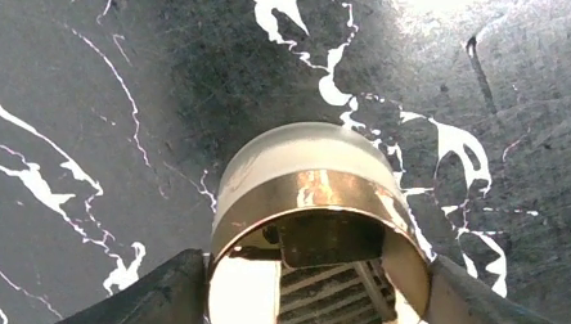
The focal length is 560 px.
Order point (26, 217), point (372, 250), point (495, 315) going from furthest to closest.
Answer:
point (26, 217), point (372, 250), point (495, 315)

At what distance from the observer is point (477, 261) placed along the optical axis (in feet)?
0.612

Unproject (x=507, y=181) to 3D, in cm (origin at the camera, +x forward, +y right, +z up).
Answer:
(17.3, 7.1, -0.6)

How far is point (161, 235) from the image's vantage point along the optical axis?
179 millimetres

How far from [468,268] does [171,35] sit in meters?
0.123

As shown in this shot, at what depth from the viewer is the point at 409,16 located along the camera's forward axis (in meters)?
0.148

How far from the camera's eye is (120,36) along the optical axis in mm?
150

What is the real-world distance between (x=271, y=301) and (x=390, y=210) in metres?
0.035

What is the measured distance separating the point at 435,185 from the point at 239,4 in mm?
80

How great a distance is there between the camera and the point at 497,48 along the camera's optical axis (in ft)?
0.501

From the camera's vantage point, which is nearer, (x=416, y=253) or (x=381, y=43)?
(x=416, y=253)

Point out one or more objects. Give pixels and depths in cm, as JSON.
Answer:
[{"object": "gold cap", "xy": [302, 160], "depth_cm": 13.8}]

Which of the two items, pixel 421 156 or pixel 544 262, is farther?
pixel 544 262

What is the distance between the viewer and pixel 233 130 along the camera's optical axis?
6.40 inches

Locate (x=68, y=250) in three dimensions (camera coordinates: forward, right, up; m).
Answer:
(0.181, -0.069, -0.028)

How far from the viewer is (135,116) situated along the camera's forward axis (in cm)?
16.0

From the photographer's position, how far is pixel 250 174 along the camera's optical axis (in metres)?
0.142
